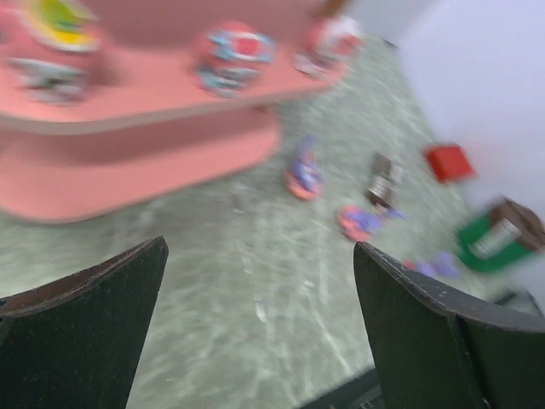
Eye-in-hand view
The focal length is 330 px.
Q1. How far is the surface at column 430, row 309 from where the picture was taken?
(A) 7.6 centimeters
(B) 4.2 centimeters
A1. A

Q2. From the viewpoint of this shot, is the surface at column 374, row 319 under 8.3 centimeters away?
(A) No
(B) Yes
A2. A

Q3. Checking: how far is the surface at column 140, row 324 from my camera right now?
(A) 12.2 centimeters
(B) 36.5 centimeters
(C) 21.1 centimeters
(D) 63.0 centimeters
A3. A

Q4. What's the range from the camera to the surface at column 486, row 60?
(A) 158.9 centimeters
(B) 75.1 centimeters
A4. B

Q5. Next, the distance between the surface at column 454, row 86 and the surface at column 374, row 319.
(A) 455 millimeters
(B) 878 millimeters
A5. B

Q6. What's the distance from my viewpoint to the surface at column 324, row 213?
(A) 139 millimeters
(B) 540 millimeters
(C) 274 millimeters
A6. B

